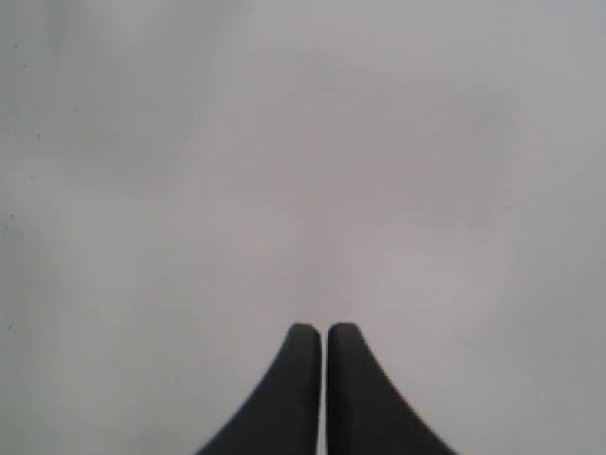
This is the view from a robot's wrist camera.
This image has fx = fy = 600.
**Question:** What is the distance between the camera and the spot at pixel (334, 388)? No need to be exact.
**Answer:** 9 centimetres

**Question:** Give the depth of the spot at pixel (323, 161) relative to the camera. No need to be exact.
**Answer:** 68 centimetres

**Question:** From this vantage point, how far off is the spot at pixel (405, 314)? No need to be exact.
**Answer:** 69 centimetres

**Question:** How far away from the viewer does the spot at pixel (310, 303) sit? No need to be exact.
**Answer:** 70 centimetres

